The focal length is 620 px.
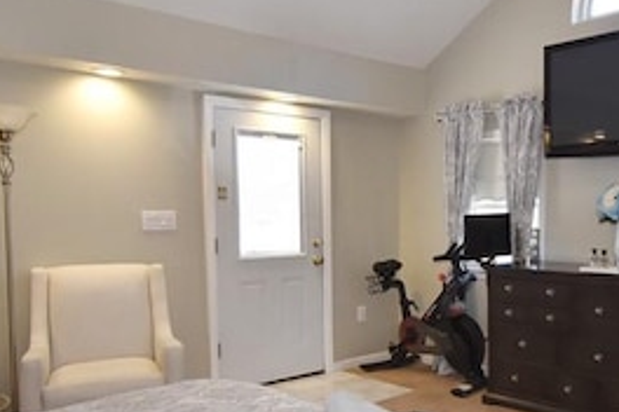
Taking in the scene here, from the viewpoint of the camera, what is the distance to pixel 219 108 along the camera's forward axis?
478 centimetres

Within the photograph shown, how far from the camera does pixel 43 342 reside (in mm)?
3785

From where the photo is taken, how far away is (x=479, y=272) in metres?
4.92

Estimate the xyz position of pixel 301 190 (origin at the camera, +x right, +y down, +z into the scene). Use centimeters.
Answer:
(-1, -11, 517)

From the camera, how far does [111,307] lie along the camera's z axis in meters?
4.10

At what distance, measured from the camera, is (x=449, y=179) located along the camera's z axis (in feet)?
16.7

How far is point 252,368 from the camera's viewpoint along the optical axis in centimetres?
492

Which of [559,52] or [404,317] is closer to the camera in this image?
[559,52]

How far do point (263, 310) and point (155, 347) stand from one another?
1146 mm

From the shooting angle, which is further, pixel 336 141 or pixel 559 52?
pixel 336 141

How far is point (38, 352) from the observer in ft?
12.0

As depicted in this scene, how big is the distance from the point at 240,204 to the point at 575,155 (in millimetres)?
2486

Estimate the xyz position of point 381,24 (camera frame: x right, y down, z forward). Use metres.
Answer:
(0.59, -1.37, 4.82)

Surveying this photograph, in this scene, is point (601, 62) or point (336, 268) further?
point (336, 268)

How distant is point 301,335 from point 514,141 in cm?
231

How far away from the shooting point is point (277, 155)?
508 cm

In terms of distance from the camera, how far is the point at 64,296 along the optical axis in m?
4.04

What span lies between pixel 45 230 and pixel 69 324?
1.97ft

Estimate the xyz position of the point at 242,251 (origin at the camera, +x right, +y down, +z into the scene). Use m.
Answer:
(-0.45, 0.36, 4.92)

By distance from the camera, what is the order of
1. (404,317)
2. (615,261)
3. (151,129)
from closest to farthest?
(615,261)
(151,129)
(404,317)

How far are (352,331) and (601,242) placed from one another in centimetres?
233

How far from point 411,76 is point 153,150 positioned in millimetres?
2187

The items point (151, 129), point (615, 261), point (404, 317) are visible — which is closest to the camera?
point (615, 261)
